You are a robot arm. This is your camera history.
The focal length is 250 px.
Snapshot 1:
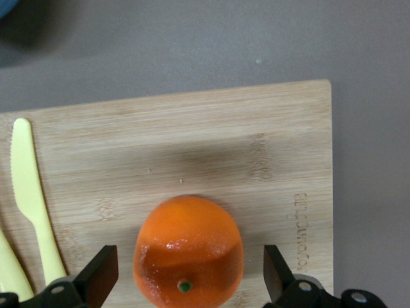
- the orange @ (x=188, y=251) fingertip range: 19 mm
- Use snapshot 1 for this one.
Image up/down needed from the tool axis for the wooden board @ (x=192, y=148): Up
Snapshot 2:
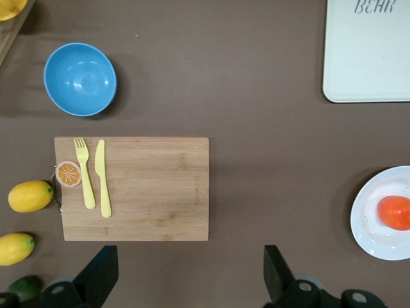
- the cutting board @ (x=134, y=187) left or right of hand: Left
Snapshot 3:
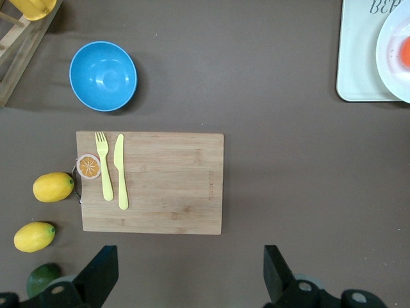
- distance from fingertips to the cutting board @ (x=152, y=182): 417 mm
